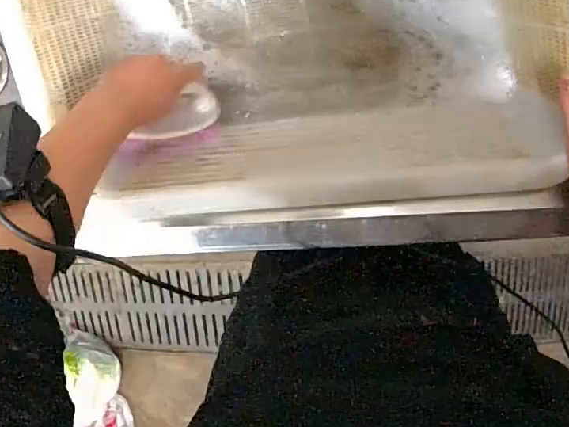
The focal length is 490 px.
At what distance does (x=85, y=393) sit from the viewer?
151.6 cm

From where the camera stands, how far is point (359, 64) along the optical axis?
1.753ft

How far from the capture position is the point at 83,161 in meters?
0.346

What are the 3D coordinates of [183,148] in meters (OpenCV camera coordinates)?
(-0.112, -0.073, 0.539)

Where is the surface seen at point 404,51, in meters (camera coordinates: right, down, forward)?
(0.142, -0.179, 0.521)

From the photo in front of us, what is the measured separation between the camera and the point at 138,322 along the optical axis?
1563mm

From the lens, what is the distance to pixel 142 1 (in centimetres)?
55.0

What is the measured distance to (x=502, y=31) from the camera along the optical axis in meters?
0.493

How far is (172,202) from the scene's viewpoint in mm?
464

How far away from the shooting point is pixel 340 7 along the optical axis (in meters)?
0.519

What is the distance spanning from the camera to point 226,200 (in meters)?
0.457

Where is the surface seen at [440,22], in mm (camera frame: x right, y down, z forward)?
(186, -212, 508)
